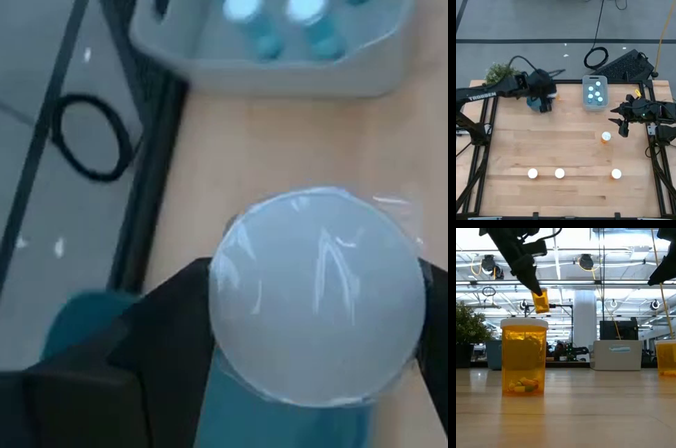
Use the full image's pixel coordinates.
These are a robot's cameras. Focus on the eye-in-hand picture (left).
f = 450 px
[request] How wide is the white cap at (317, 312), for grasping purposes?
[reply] 4.3 centimeters.
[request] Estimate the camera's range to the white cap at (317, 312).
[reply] 9.0 centimeters.
